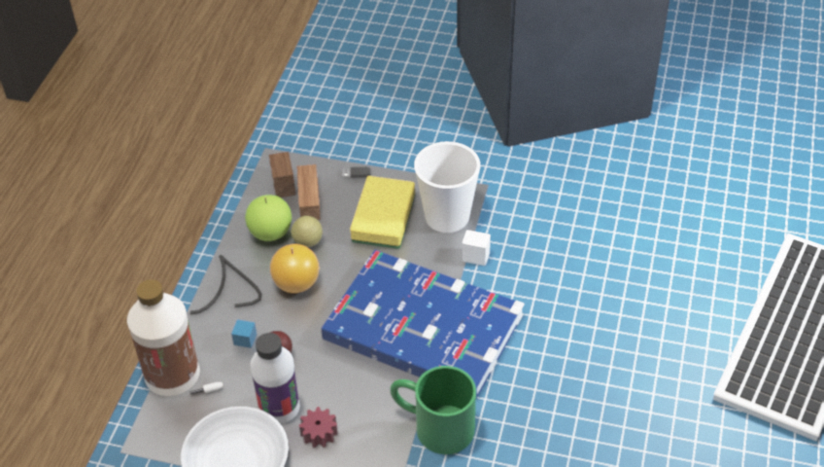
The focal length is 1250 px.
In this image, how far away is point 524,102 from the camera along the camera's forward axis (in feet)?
5.881

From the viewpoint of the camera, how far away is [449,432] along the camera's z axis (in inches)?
57.39

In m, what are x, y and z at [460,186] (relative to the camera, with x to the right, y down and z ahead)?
(0.064, -0.062, 1.653)

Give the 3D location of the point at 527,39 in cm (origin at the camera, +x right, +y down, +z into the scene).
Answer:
(15.8, -26.5, 170.7)

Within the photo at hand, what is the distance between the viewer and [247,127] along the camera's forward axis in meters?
3.056

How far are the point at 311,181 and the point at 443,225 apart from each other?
0.660 feet

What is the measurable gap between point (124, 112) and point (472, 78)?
1409mm

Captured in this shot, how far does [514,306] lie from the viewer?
5.298ft

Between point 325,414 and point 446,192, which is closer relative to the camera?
point 325,414

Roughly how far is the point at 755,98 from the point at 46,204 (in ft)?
5.560

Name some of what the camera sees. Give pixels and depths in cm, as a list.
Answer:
- book [422,319]: 160.4 cm
- mug [441,398]: 152.4 cm

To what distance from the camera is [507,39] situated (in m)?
1.712

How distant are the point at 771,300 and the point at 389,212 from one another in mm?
522

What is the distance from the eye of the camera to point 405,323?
160.0cm

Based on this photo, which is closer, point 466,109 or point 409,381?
point 409,381

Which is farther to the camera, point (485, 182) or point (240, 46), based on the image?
point (240, 46)

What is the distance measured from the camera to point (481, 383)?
1553 mm

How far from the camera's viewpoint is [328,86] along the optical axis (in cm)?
195.0
